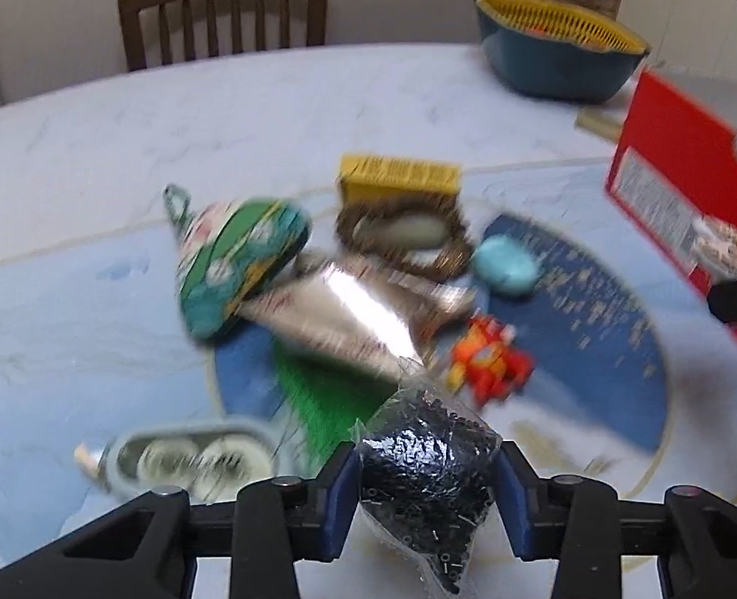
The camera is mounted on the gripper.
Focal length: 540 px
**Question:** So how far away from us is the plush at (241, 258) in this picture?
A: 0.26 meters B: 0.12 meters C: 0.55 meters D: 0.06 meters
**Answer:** A: 0.26 meters

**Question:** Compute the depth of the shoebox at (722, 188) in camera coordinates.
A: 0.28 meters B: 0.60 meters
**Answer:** A: 0.28 meters

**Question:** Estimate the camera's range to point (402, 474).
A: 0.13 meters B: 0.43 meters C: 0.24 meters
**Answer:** A: 0.13 meters

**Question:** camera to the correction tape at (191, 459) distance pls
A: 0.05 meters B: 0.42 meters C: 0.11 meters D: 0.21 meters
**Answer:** D: 0.21 meters

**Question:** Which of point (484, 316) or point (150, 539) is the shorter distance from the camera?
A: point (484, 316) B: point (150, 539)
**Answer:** B: point (150, 539)

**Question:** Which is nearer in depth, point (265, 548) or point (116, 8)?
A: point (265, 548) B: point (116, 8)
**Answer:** A: point (265, 548)

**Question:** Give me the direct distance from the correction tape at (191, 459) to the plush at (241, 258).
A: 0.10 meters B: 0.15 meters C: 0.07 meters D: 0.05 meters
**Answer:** A: 0.10 meters

